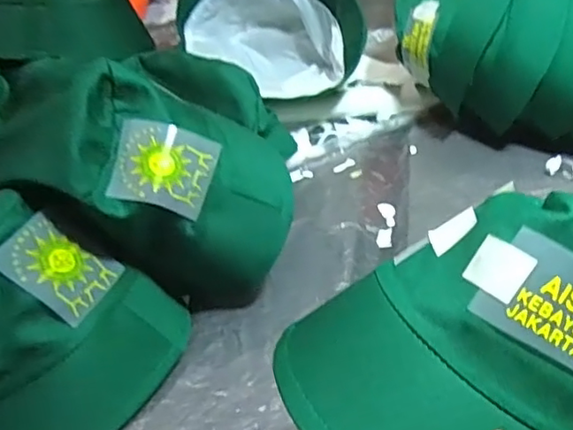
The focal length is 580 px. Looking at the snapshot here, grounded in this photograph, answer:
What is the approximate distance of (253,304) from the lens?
495 millimetres

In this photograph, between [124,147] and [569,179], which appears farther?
[569,179]

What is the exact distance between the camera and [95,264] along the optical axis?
1.404ft

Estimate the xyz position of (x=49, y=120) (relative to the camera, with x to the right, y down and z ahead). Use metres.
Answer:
(-0.140, -0.056, 0.419)

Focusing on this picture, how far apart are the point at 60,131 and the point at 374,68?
481 mm

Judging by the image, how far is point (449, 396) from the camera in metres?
0.202

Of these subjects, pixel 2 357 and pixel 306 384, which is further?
pixel 2 357

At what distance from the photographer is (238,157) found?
0.453 meters

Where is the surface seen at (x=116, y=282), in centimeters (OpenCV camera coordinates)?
(-11.0, 4.8, 43.3)

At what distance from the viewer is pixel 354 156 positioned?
0.647 m

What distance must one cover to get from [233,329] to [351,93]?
357 millimetres

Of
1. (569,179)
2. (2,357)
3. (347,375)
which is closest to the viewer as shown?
(347,375)

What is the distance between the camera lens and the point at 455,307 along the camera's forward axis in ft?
0.694

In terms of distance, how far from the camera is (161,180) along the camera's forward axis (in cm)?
41.4

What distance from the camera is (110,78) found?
16.76 inches

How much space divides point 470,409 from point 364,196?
15.84 inches

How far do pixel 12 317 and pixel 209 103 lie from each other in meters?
0.251

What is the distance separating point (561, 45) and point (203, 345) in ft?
1.408

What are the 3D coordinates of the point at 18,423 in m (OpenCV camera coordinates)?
(-0.158, 0.130, 0.396)

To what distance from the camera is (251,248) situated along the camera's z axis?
45.9 centimetres

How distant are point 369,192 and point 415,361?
0.390 m

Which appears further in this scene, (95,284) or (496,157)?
(496,157)

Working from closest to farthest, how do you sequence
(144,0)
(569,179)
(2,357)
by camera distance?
(2,357)
(569,179)
(144,0)
